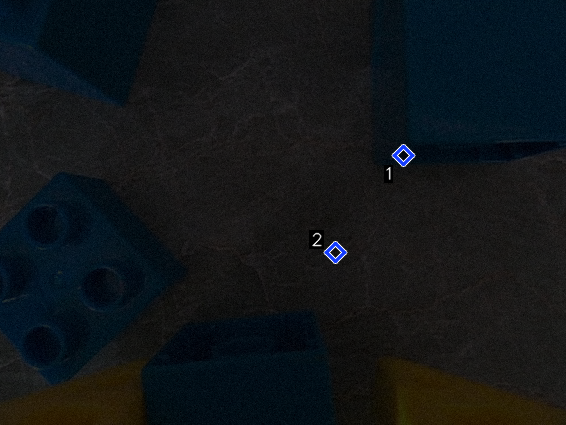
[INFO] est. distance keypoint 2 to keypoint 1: 1.1 inches
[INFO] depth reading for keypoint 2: 4.1 inches
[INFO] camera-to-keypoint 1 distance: 4.0 inches
